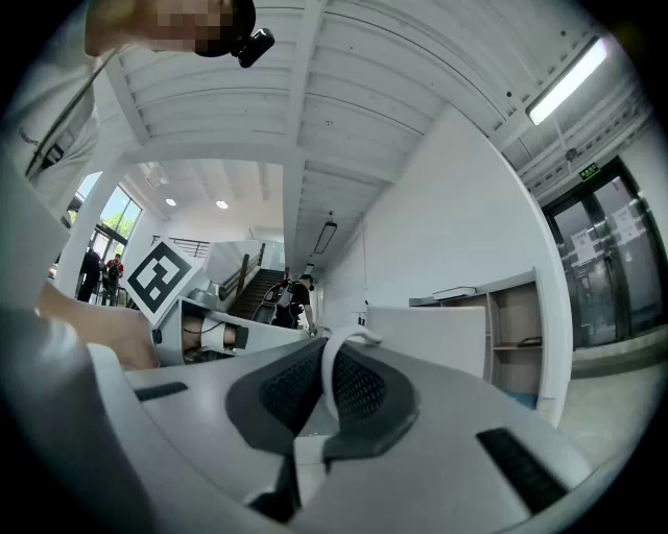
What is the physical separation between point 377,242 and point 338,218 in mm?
1080

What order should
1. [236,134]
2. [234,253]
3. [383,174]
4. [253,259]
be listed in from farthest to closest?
[253,259]
[234,253]
[383,174]
[236,134]

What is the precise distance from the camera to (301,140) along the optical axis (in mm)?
1478

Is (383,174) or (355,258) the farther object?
(355,258)

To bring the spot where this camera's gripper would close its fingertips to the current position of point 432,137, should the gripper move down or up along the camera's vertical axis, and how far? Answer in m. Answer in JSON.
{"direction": "up", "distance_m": 1.308}

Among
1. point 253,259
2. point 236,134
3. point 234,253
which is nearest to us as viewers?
point 236,134

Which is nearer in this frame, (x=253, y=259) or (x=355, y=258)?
(x=355, y=258)

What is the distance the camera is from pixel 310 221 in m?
3.04

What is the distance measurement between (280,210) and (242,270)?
2615 millimetres

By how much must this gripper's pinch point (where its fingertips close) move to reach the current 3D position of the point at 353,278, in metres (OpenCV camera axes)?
(0.382, 0.229, 2.738)

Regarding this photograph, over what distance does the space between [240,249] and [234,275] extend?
977mm

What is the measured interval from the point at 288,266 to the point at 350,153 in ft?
13.56

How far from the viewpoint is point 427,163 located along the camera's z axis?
1253 mm

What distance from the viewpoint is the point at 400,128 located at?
128.0 centimetres

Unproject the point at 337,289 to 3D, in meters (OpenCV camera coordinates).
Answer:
(0.115, 0.613, 3.689)

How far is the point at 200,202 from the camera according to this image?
2.92m

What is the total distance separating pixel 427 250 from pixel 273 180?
273.8 cm

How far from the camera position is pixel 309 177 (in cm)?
205.1

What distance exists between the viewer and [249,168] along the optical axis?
2296 millimetres

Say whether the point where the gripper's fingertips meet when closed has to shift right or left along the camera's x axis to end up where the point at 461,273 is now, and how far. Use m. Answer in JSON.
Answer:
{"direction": "right", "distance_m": 0.860}

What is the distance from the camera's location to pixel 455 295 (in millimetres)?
744

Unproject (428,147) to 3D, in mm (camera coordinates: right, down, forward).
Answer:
(959, -1165, 1221)

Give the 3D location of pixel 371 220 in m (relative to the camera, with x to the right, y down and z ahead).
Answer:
(0.613, -0.691, 2.437)

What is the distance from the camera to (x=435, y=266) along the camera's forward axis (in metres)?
1.11

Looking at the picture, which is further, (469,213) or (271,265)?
(271,265)

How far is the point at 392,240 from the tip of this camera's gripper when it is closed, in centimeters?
184.3

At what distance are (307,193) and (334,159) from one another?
0.87 meters
